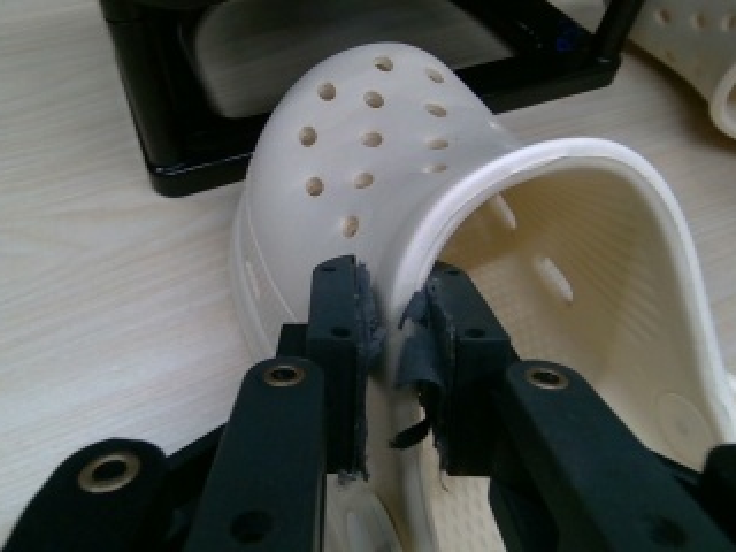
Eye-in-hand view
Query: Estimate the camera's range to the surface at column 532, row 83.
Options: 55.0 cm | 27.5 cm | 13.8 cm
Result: 27.5 cm
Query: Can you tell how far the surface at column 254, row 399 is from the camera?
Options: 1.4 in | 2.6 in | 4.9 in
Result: 2.6 in
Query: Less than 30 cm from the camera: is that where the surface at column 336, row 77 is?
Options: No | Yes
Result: Yes
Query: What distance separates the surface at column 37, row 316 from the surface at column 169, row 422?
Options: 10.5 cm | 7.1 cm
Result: 7.1 cm
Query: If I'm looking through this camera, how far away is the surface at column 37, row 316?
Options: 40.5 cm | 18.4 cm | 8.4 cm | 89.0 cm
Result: 18.4 cm
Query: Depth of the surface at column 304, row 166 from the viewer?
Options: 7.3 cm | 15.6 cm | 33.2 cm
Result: 15.6 cm
